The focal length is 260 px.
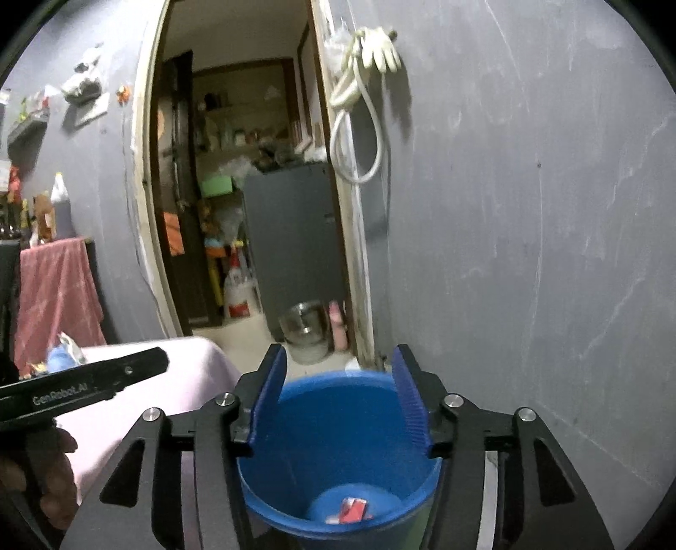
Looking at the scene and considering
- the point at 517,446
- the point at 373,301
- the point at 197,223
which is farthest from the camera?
the point at 197,223

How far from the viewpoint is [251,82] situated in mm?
1653

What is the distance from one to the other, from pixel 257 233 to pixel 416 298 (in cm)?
75.3

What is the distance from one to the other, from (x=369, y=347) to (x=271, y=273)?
1.841 ft

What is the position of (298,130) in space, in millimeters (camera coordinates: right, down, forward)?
(-300, -1214, 1819)

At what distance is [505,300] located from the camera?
44.6cm

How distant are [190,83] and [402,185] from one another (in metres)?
1.692

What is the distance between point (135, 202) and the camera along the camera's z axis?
642mm

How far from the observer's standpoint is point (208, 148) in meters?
1.686

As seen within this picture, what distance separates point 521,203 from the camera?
1.180 feet

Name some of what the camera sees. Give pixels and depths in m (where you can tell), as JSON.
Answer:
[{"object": "wrapper", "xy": [353, 510]}, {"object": "bucket", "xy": [338, 423], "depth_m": 0.383}]

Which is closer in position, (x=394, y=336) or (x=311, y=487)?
(x=311, y=487)

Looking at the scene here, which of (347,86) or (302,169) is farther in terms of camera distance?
(302,169)

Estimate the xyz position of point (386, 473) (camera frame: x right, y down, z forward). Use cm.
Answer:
(9.3, 34.4, 36.9)

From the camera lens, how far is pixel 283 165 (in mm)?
1203

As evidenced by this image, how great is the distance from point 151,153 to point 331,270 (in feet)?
3.203

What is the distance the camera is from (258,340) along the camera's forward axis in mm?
1378

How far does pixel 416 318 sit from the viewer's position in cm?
81.9
